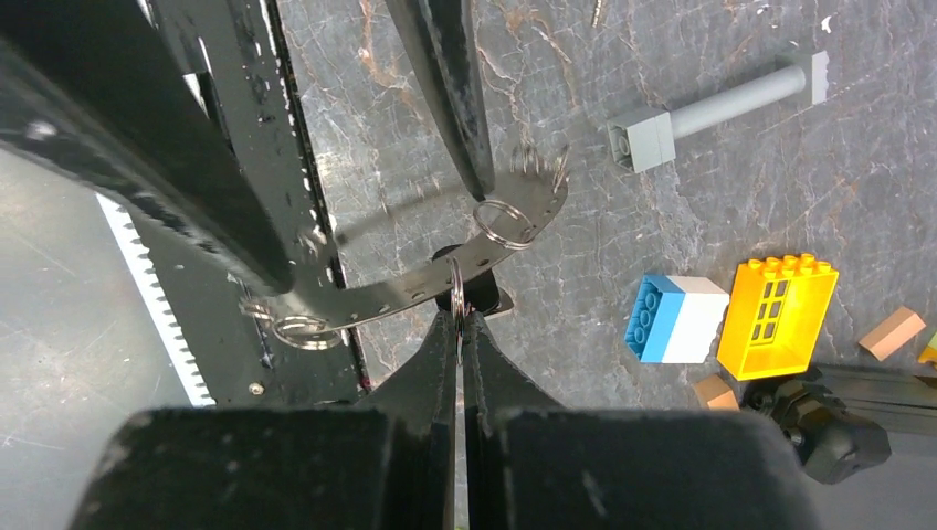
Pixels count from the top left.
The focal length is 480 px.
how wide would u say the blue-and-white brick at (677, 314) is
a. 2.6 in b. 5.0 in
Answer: a.
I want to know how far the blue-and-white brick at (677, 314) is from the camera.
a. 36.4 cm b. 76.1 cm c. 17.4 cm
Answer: a.
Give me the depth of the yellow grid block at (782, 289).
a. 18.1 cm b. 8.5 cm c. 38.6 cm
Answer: c.
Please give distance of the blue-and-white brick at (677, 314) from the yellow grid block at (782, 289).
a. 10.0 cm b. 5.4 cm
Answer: a.
